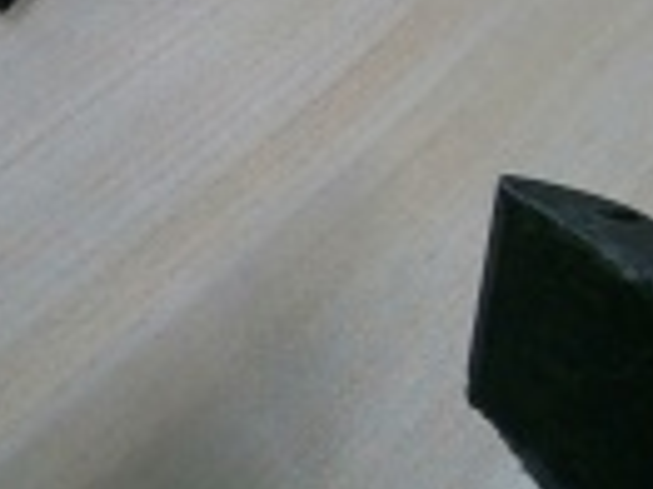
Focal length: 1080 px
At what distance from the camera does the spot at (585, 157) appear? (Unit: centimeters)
16.9 centimeters
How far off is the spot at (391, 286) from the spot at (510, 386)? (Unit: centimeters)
4.6 centimeters
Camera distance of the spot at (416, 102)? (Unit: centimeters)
16.1 centimeters
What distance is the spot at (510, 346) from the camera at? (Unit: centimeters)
10.3 centimeters
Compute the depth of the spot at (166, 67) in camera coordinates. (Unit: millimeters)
147 millimeters
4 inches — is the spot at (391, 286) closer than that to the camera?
nope
